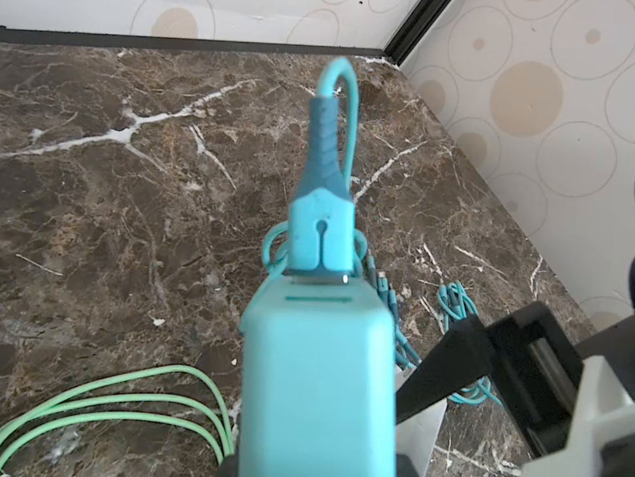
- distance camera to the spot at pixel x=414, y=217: 51.2 cm.
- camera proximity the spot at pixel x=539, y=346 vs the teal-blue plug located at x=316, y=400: The teal-blue plug located at x=316, y=400.
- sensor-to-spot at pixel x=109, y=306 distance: 27.7 cm.
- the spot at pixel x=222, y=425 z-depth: 27.8 cm.
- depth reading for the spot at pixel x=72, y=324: 26.1 cm.
